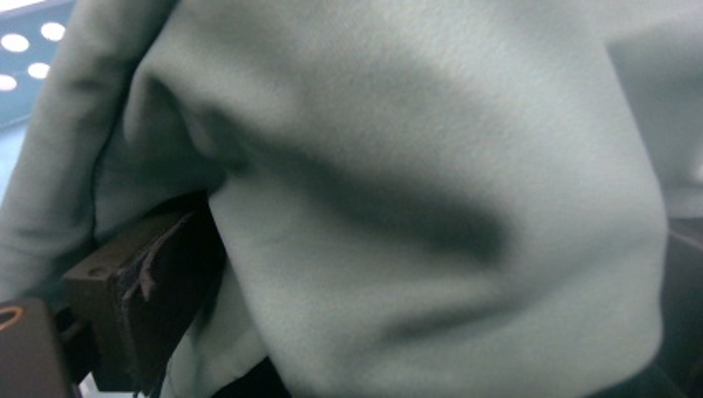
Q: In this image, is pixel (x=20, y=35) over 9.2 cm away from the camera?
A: Yes
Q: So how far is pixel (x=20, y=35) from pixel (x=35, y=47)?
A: It's about 0.6 cm.
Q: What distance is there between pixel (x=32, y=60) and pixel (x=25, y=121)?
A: About 3.2 cm.
